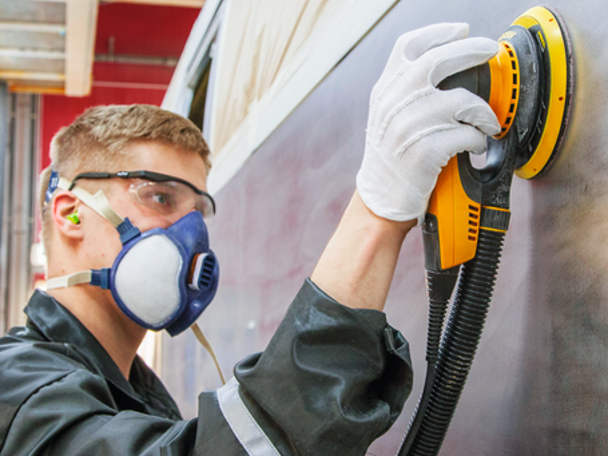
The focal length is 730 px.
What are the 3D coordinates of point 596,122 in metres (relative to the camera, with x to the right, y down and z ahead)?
(0.28, -0.10, 0.68)

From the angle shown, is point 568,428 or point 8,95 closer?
point 568,428

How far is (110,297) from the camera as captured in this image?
4.72 ft

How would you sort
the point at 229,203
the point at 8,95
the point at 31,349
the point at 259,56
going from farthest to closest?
1. the point at 8,95
2. the point at 229,203
3. the point at 259,56
4. the point at 31,349

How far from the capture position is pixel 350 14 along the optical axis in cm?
130

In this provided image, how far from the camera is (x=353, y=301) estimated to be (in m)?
0.76

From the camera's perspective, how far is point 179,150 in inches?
58.5

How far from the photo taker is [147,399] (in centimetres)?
162

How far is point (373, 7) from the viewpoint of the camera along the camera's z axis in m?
1.20

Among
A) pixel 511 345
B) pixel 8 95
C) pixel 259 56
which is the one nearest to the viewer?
pixel 511 345

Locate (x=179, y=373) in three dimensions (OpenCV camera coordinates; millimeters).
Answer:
(-556, 653, 3330)

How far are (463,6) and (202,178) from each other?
750 mm

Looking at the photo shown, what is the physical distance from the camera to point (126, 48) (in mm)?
8273

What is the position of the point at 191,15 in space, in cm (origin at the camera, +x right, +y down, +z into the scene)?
(-127, -242, 837)

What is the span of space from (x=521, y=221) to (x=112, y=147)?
0.90 m

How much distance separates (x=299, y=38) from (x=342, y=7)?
0.32 m

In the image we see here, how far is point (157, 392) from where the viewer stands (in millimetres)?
1685

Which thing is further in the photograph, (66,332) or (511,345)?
(66,332)

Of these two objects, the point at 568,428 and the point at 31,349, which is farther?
the point at 31,349

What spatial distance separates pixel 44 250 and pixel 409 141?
1.04 meters

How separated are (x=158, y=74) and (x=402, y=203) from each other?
7.98 m

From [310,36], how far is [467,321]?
37.7 inches

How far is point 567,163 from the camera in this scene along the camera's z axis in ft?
2.38
